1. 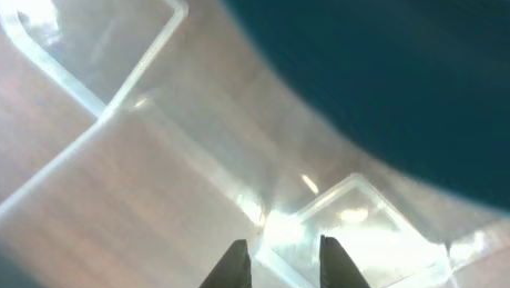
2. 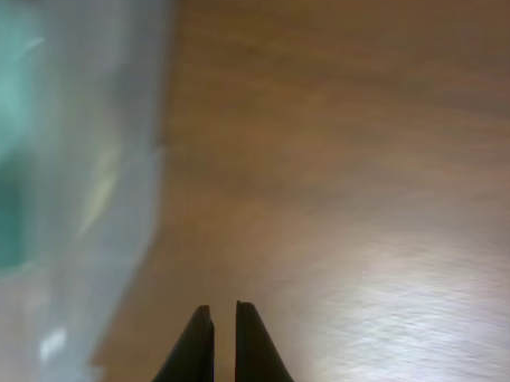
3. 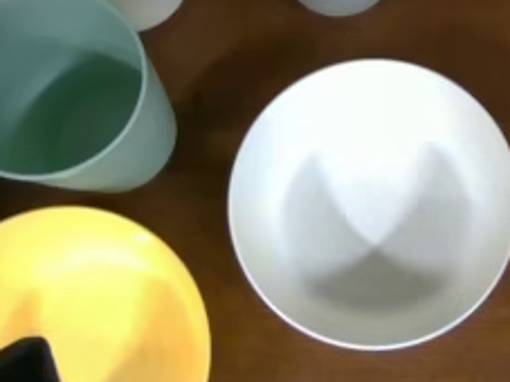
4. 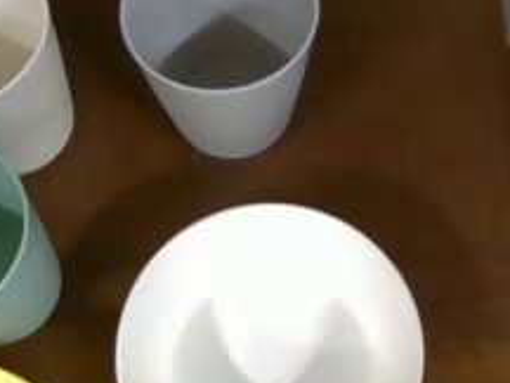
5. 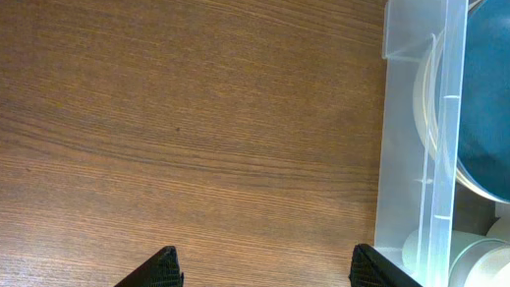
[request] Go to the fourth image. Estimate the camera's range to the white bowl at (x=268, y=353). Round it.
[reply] 13 in
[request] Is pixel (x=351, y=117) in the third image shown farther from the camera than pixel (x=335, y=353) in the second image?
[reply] yep
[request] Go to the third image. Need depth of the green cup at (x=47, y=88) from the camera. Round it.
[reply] 14 in
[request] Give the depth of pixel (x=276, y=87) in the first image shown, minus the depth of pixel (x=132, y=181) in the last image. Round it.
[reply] -6 in
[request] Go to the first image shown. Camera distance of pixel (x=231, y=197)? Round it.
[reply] 8 in
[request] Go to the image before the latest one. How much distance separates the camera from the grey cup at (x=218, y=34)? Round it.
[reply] 15 in
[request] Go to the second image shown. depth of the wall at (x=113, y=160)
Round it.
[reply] 8 in
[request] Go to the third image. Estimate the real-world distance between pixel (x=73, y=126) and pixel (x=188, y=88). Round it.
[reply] 2 in
